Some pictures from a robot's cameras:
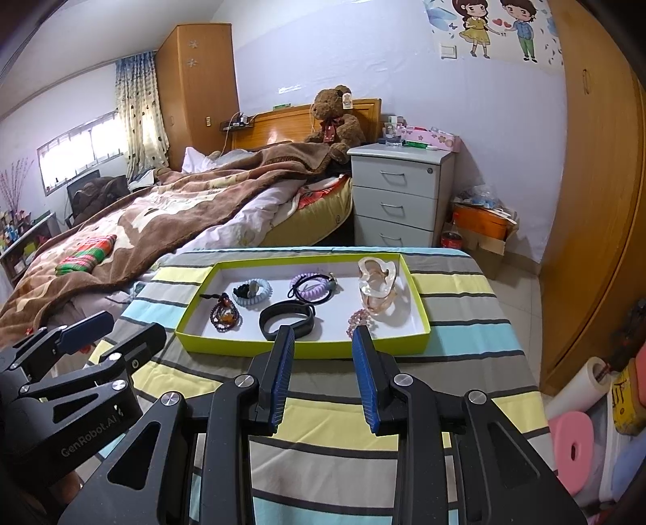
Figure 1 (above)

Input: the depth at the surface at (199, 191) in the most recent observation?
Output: approximately 118.8 cm
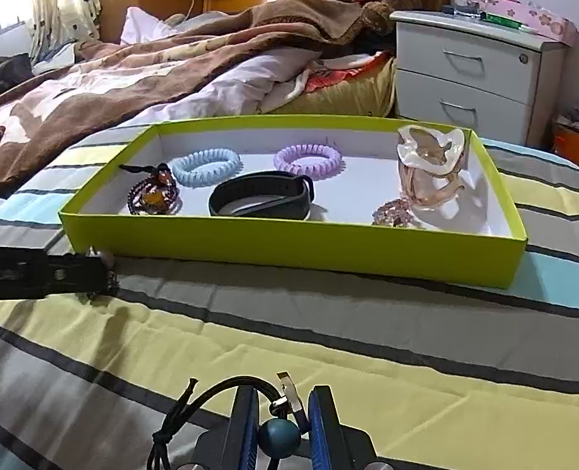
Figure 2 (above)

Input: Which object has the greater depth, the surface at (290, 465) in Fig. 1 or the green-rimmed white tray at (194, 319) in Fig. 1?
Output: the green-rimmed white tray at (194, 319) in Fig. 1
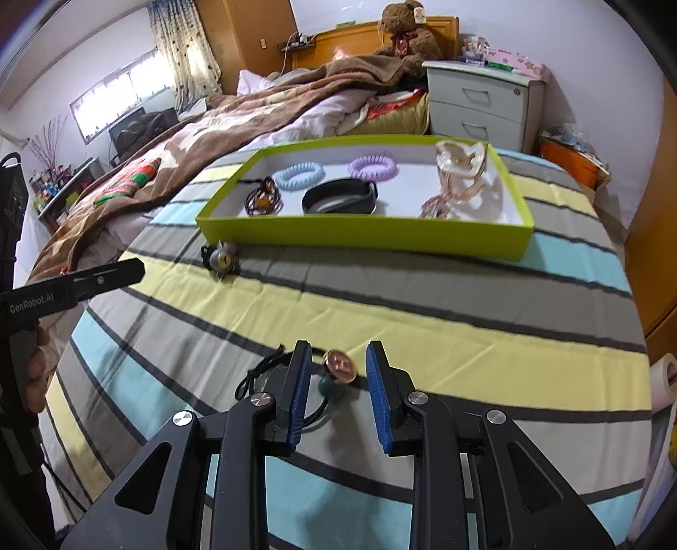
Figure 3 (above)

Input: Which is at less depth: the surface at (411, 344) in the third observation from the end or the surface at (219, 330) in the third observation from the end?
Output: the surface at (411, 344) in the third observation from the end
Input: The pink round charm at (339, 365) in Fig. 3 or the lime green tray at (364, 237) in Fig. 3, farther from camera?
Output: the lime green tray
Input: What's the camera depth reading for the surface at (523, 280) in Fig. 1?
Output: approximately 101.7 cm
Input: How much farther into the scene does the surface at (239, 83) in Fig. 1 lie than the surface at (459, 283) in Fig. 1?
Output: approximately 141.1 cm
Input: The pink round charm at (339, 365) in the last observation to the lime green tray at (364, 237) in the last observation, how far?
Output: approximately 9.2 cm
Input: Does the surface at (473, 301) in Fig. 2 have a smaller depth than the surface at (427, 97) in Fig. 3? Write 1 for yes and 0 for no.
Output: 1
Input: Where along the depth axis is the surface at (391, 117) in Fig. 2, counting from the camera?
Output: approximately 106.0 cm
